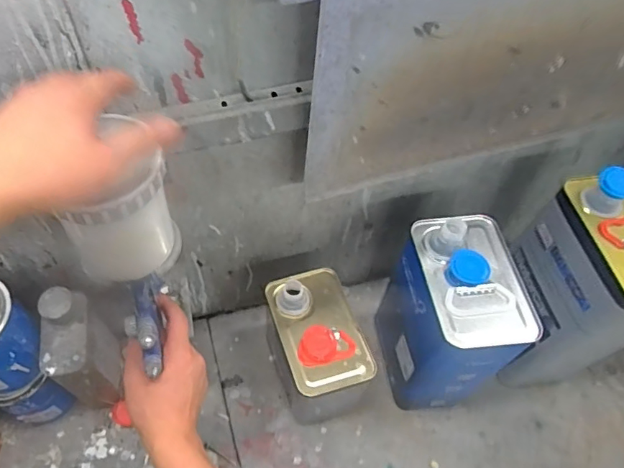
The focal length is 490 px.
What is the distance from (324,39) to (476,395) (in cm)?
61.6

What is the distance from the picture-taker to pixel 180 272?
63.4cm

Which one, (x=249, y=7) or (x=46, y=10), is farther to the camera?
(x=249, y=7)

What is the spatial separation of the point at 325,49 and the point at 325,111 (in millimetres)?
68

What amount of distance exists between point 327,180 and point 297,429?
0.405 meters

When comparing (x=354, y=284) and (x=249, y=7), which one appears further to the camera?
(x=354, y=284)

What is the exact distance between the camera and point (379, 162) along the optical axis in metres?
0.574

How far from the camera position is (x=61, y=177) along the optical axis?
0.840ft

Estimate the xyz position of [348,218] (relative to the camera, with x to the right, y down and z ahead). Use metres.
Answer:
(0.049, -0.021, 0.729)

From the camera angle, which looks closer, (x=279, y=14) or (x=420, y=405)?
(x=279, y=14)

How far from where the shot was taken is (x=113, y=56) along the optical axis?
406 millimetres

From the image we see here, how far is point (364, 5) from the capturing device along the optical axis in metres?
0.390

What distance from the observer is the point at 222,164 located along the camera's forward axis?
0.554 metres

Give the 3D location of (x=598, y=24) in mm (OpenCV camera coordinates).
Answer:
(267, -198, 519)

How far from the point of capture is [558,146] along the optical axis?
0.755 m

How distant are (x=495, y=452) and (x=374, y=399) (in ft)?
0.597

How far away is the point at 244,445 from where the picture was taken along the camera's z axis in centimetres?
72.1

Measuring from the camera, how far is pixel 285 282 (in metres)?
0.681

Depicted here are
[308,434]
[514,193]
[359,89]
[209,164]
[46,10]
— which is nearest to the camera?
[46,10]

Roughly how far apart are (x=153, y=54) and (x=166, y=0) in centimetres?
4.9

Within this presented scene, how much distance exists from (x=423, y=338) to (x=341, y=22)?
387mm

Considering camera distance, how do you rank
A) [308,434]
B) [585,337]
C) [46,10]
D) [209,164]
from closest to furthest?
[46,10]
[209,164]
[585,337]
[308,434]

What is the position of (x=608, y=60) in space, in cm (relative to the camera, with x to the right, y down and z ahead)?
(30.7, -18.2, 57.6)
